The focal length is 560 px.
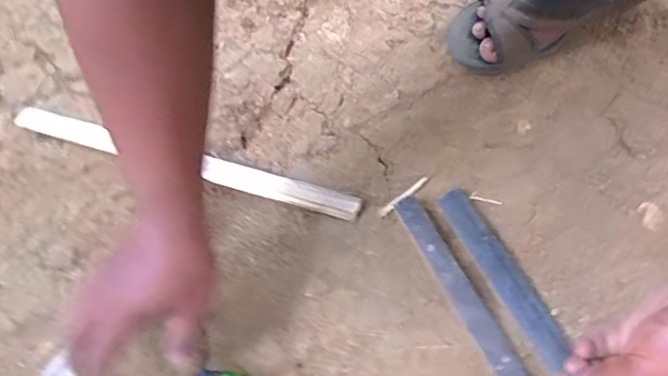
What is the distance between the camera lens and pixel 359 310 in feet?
1.722

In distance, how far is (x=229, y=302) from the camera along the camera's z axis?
0.570m

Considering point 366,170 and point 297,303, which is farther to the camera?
point 366,170

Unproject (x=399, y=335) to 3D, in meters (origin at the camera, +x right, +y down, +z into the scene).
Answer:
(0.063, 0.138, 0.509)

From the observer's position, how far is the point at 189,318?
46.9 cm

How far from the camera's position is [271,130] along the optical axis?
0.655 metres

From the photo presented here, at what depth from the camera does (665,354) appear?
316 millimetres

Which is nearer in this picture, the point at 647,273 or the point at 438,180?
the point at 647,273

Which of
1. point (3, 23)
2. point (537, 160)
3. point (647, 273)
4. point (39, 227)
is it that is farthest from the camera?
point (3, 23)

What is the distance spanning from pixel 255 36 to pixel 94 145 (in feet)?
0.740

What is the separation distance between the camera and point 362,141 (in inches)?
24.79

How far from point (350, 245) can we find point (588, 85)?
0.324 m

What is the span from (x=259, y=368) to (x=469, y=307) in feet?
0.671

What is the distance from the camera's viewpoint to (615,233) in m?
0.519

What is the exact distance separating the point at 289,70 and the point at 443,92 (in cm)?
18.6

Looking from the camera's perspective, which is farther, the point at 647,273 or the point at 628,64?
the point at 628,64

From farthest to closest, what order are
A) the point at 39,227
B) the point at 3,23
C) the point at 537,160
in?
1. the point at 3,23
2. the point at 39,227
3. the point at 537,160

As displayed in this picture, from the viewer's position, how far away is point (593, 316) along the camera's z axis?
485 millimetres

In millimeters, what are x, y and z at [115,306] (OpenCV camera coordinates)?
(-163, 92, 448)

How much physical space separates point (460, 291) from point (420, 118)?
214 mm

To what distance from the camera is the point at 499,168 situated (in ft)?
1.910

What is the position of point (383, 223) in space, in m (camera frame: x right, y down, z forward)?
(0.053, 0.037, 0.572)

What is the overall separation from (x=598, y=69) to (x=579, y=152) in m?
0.115
